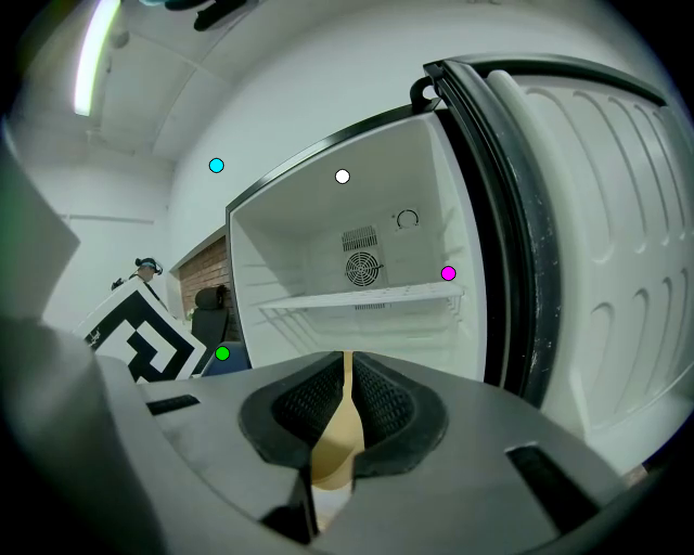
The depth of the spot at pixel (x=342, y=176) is 23 centimetres.
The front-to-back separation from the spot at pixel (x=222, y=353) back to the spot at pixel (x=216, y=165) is 26 centimetres.
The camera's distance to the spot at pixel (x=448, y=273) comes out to 24 centimetres.
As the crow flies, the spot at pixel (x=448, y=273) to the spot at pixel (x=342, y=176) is 23 centimetres.
